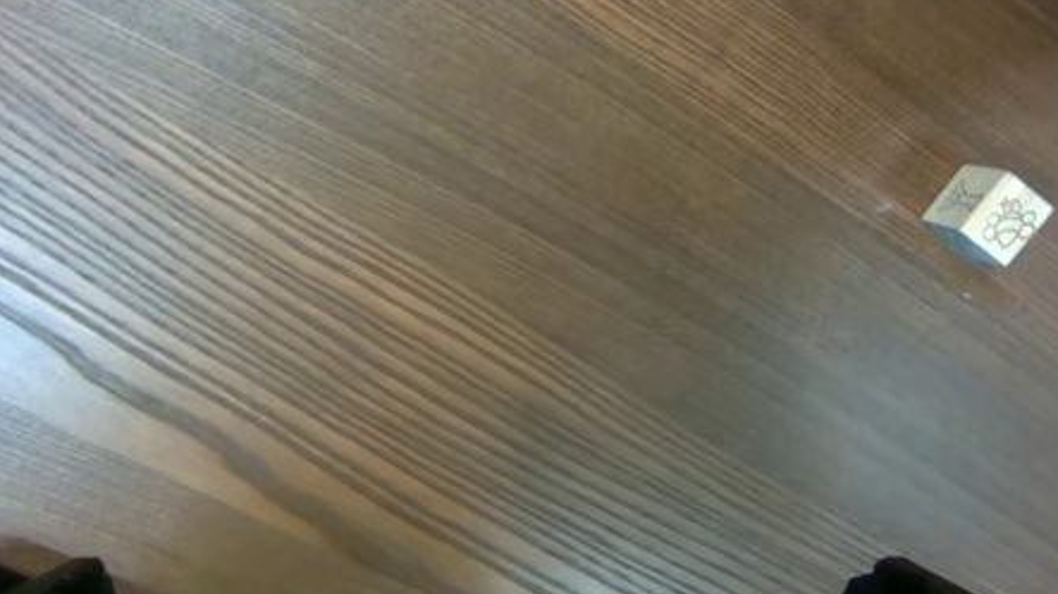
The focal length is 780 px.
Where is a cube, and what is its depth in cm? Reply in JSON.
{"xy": [989, 213], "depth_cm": 32.3}
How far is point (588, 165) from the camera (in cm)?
33.3
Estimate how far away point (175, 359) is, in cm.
34.5
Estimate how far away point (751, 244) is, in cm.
35.0
